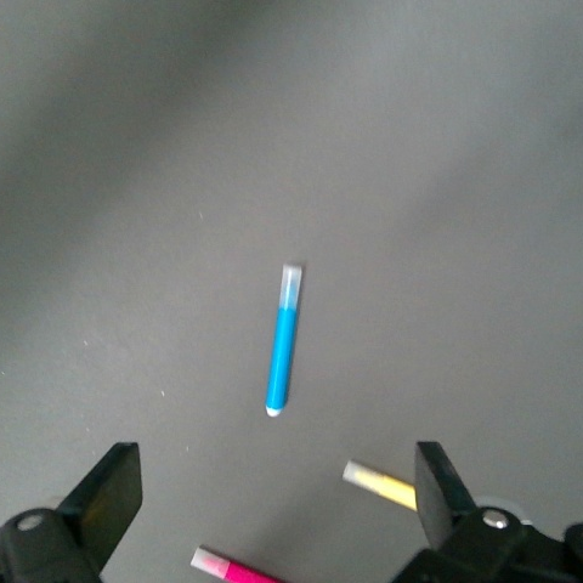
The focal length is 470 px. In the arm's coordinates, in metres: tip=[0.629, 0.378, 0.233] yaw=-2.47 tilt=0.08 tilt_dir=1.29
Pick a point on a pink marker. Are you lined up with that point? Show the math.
Pink marker: pixel (205, 561)
Going straight down, the gripper lands at: (302, 316)
Gap right in the picture ~ -0.096 m
Gap up in the picture ~ -0.247 m
Picture right, in the arm's axes = (cos(yaw), sin(yaw)) = (cos(-2.47), sin(-2.47)) = (-0.783, -0.622)
Picture up, in the arm's axes = (-sin(yaw), cos(yaw)) = (0.622, -0.783)
Move = gap right * picture right + gap up * picture up = -0.096 * (-0.783, -0.622) + (-0.247) * (0.622, -0.783) = (-0.078, 0.253) m
Goal = tip + move = (0.629, 0.378) + (-0.078, 0.253) = (0.551, 0.631) m
Length of the move = sqrt((-0.078)**2 + 0.253**2) = 0.265 m
Lined up (within 0.02 m)? 0.265 >= 0.02, so no
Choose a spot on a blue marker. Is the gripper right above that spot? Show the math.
Blue marker: pixel (292, 272)
Going straight down, the gripper lands at: (302, 316)
Gap right in the picture ~ -0.009 m
Gap up in the picture ~ 0.039 m
Picture right, in the arm's axes = (cos(yaw), sin(yaw)) = (cos(-2.47), sin(-2.47)) = (-0.783, -0.622)
Picture up, in the arm's axes = (-sin(yaw), cos(yaw)) = (0.622, -0.783)
Move = gap right * picture right + gap up * picture up = -0.009 * (-0.783, -0.622) + 0.039 * (0.622, -0.783) = (0.031, -0.025) m
Goal = tip + move = (0.629, 0.378) + (0.031, -0.025) = (0.660, 0.353) m
Length of the move = sqrt(0.031**2 + (-0.025)**2) = 0.040 m
Lined up (within 0.02 m)? 0.040 >= 0.02, so no
